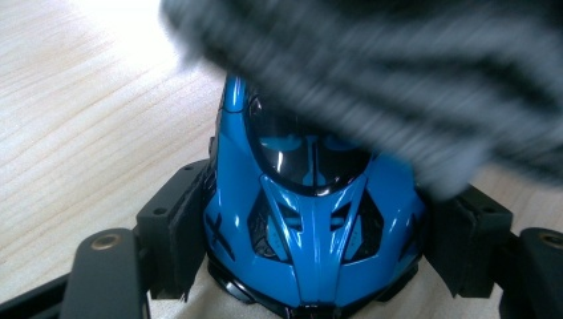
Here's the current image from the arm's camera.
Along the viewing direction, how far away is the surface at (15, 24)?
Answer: I'd say 16.3 cm.
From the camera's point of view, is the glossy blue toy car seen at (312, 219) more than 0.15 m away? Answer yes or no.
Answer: No
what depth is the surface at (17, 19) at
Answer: 16.5 cm, roughly.
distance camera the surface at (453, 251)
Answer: About 6.9 cm.
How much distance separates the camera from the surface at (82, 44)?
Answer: 15.5 cm or so.
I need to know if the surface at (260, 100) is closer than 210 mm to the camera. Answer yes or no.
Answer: Yes
